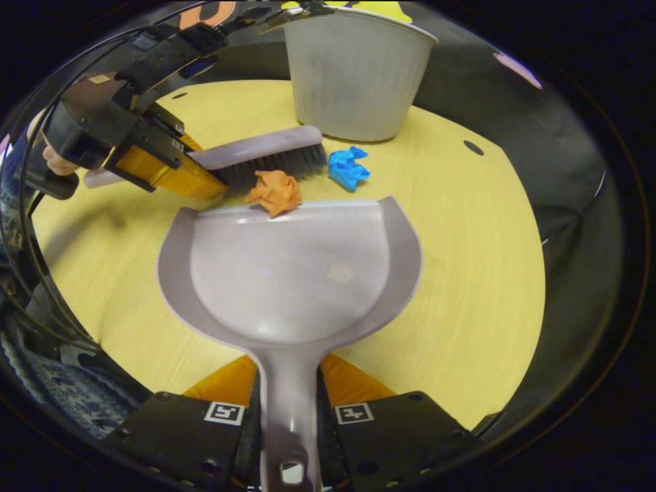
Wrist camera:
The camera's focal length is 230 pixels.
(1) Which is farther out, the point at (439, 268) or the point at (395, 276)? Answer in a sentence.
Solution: It would be the point at (439, 268).
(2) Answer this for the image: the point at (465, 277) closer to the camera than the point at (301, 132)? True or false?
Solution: False.
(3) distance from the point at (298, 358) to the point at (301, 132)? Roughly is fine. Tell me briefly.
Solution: Roughly 210mm in a straight line.
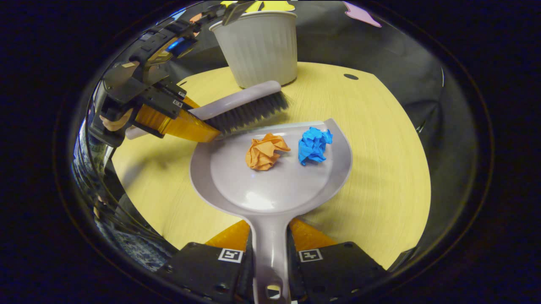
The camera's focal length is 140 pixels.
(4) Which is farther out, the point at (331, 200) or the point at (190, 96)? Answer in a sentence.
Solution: It would be the point at (190, 96).
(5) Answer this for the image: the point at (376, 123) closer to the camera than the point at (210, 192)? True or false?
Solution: False.
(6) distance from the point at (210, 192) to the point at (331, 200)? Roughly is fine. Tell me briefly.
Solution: Roughly 160mm in a straight line.
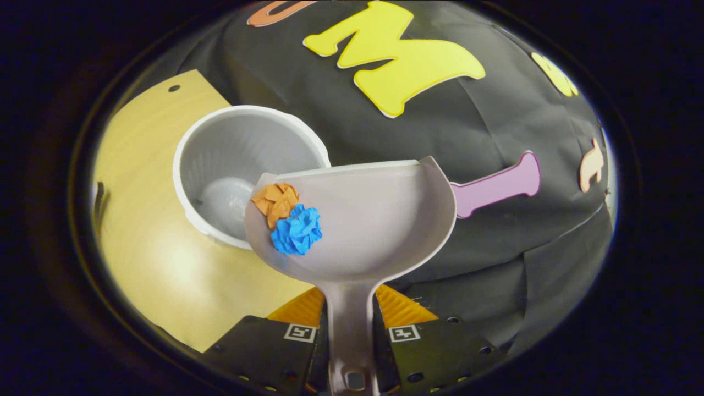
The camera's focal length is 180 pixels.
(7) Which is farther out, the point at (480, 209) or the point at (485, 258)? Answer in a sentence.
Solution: It would be the point at (485, 258).
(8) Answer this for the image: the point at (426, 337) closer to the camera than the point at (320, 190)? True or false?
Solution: True.
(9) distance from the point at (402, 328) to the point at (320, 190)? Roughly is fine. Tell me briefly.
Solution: Roughly 162mm in a straight line.
